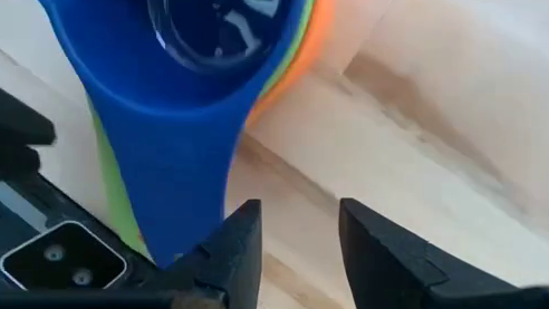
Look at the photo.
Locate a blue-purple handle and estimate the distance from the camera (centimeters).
172,242, 12.3 centimeters
